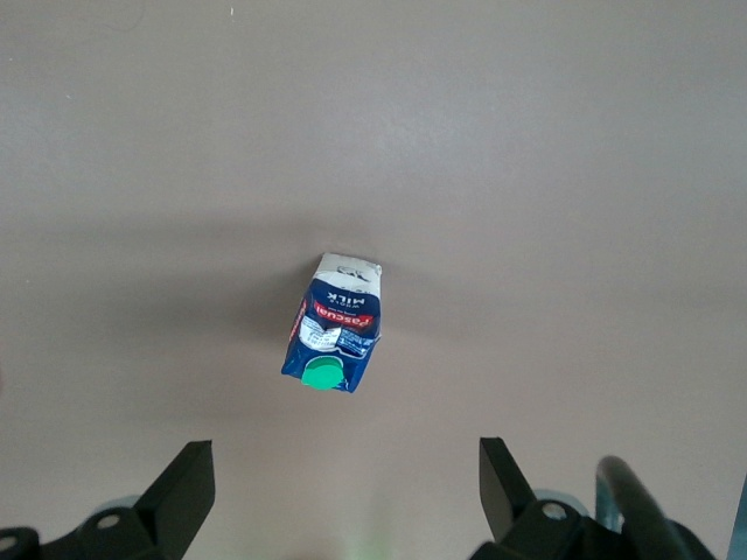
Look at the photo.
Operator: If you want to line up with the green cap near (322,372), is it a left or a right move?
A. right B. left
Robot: B
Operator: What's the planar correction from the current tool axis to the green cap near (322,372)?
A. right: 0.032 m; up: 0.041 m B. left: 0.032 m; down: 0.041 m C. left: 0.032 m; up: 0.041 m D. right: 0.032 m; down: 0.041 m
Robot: B
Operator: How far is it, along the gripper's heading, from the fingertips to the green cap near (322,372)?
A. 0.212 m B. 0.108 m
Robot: A
